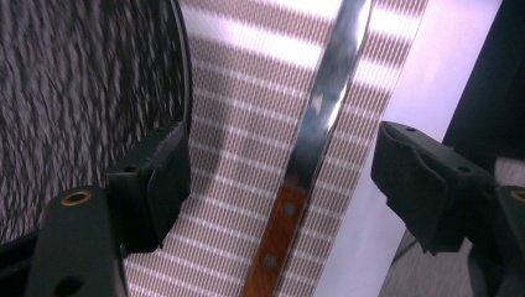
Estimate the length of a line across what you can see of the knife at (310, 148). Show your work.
Actual span ≈ 1.4 cm
Endpoints: (295, 143), (323, 153)
Span in pixels = √((323 − 295)² + (153 − 143)²) = 30 px
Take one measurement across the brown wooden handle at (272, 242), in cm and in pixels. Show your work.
Actual span ≈ 1.4 cm
Endpoints: (262, 239), (289, 248)
Span in pixels = √((289 − 262)² + (248 − 239)²) = 28 px
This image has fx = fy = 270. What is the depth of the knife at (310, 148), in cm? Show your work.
Distance = focal length × actual span / span in pixels = 270 × 1.4 / 30 = 12.6 cm
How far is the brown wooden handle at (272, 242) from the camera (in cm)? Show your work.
Distance = focal length × actual span / span in pixels = 270 × 1.4 / 28 = 13.5 cm
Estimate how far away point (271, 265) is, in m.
0.139
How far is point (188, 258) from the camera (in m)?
0.145
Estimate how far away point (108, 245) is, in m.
0.054
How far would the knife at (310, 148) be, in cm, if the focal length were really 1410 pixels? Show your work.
Distance = focal length × actual span / span in pixels = 1410 × 1.4 / 30 = 65.8 cm
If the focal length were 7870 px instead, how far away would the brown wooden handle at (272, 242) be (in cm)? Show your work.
Distance = focal length × actual span / span in pixels = 7870 × 1.4 / 28 = 393.5 cm
